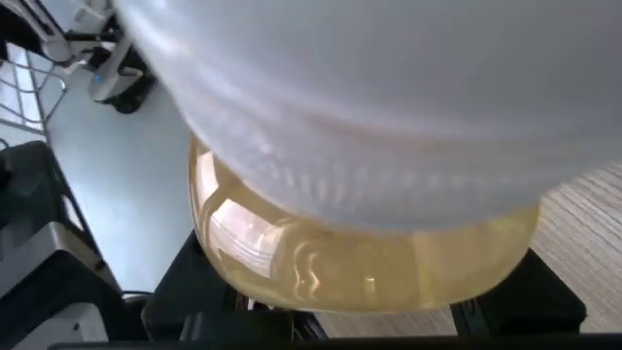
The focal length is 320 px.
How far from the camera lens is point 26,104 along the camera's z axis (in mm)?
2412

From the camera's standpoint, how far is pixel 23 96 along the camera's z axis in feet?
7.956

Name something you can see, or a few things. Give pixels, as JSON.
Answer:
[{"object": "big white cap", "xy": [390, 116]}, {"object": "bottle", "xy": [369, 262]}]

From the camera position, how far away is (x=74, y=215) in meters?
0.506
